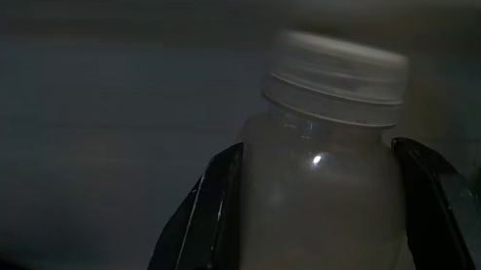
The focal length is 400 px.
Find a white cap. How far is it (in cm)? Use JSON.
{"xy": [324, 77], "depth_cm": 8.8}
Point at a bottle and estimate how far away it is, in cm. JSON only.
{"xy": [322, 227], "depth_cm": 9.1}
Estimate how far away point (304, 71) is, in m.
0.089
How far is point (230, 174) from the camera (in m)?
0.087
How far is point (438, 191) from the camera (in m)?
0.079
